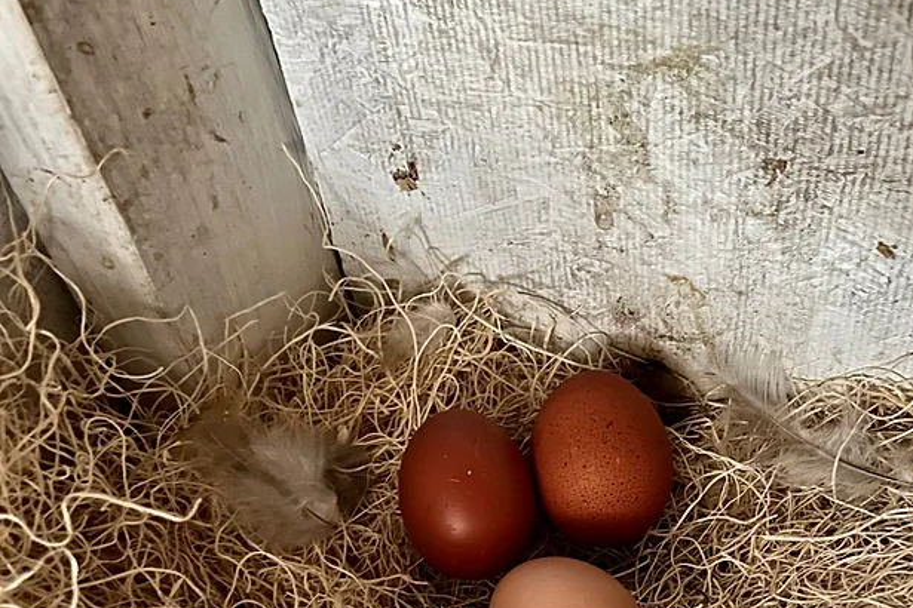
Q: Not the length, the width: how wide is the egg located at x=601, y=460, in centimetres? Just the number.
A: 4.4
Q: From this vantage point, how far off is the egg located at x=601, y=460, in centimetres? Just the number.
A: 53.5
